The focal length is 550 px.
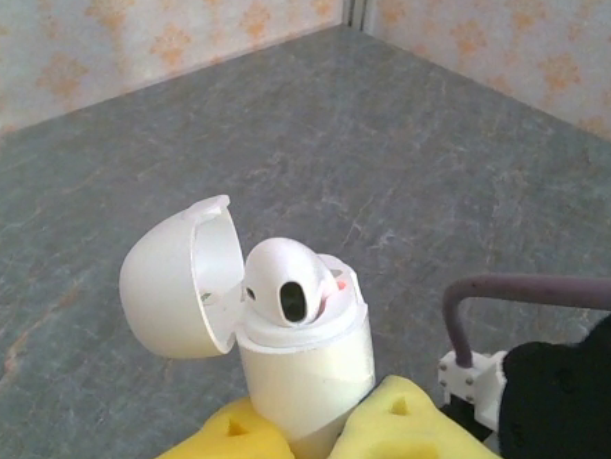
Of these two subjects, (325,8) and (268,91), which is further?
(325,8)

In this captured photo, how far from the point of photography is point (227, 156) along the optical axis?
1.864 ft

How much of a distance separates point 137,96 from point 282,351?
0.631 meters

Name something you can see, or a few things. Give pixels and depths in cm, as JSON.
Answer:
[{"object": "seated earbud", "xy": [286, 282], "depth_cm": 7.8}, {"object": "charging case", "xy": [307, 365], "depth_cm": 7.6}]

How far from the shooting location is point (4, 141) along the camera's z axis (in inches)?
22.04

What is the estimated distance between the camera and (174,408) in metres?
0.354

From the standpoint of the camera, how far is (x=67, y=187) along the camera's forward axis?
0.511 metres

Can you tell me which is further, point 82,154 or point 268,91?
point 268,91

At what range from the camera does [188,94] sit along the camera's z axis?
2.171 ft

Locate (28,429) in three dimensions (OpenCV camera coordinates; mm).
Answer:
(-172, 124, 336)

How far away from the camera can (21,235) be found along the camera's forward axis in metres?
0.459

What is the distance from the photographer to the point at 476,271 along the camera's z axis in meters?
0.469

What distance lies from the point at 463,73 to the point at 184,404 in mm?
657

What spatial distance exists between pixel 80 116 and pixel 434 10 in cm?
52.6

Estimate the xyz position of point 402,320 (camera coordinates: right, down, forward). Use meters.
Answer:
(0.076, 0.070, 0.423)

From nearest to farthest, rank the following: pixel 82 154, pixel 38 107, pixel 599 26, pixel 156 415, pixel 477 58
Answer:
pixel 156 415 → pixel 82 154 → pixel 38 107 → pixel 599 26 → pixel 477 58

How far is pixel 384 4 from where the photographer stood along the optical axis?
0.858m

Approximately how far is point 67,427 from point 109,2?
46.0 cm
